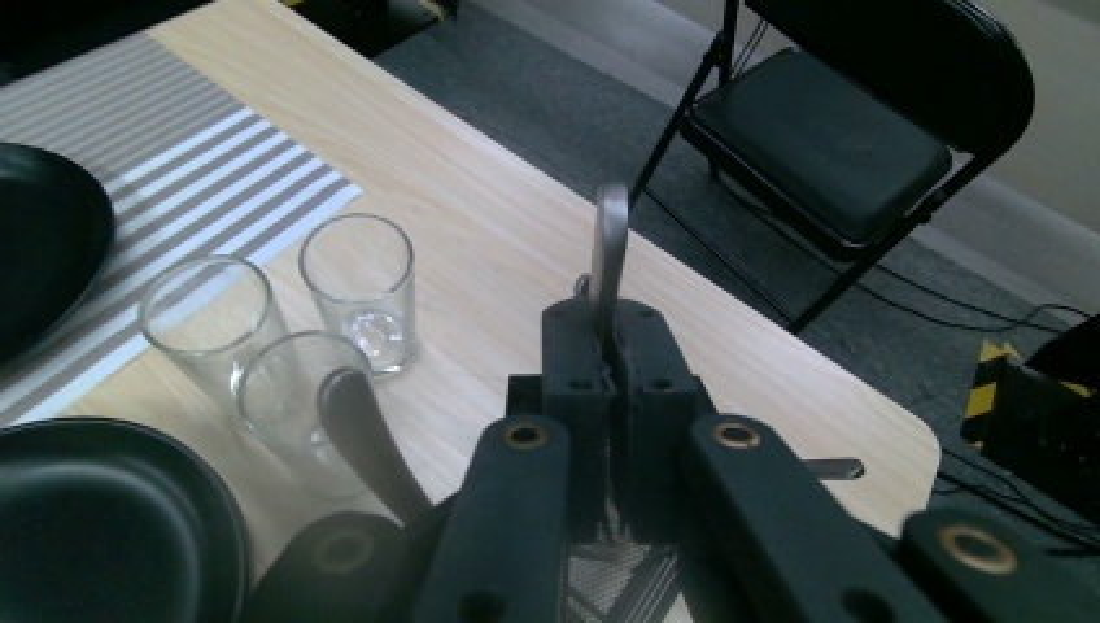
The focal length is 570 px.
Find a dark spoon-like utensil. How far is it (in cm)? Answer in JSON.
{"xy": [364, 432], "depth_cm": 17.3}
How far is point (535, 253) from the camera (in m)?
0.476
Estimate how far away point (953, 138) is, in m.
0.727
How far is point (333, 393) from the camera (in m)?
0.164
